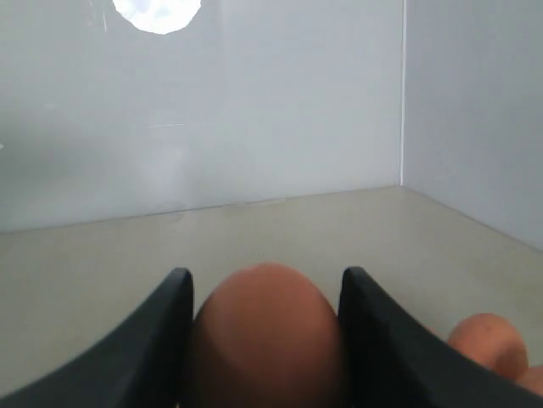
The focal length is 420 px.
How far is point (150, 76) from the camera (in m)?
0.621
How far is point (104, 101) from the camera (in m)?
0.620
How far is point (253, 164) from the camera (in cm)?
69.4
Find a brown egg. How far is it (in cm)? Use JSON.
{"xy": [266, 348], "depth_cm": 8.6}
